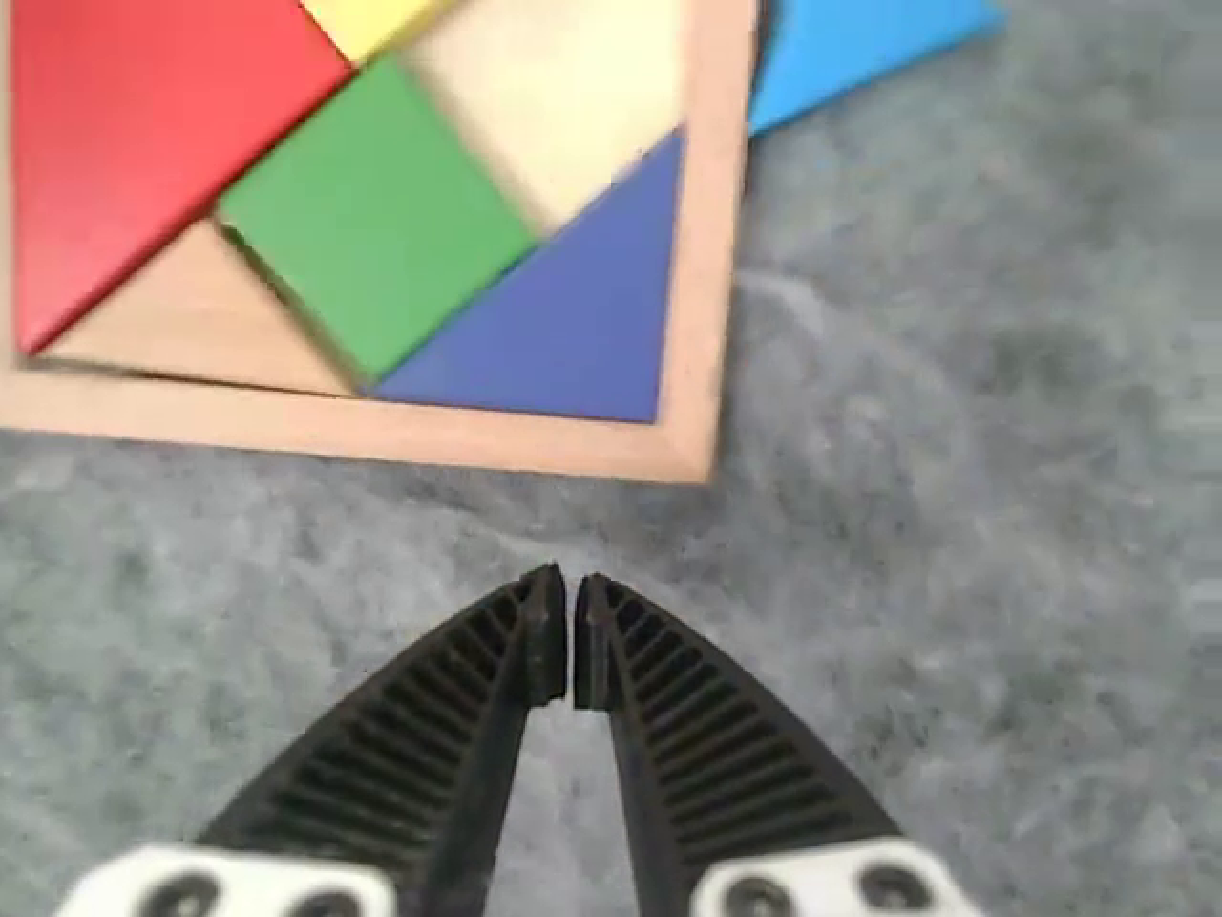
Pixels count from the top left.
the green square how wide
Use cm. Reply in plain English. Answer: Somewhere near 3.7 centimetres.
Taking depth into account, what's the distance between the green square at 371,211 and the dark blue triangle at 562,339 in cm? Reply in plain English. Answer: 3.7 centimetres
